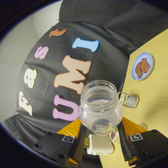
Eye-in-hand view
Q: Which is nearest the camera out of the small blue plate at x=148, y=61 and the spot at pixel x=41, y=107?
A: the small blue plate at x=148, y=61
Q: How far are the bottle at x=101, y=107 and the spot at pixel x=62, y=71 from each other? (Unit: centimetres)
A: 72.5 centimetres
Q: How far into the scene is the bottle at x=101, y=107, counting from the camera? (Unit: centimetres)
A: 7.7 centimetres
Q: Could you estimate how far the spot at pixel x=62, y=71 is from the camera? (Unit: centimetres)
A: 74.0 centimetres
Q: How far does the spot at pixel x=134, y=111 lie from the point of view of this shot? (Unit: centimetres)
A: 29.6 centimetres
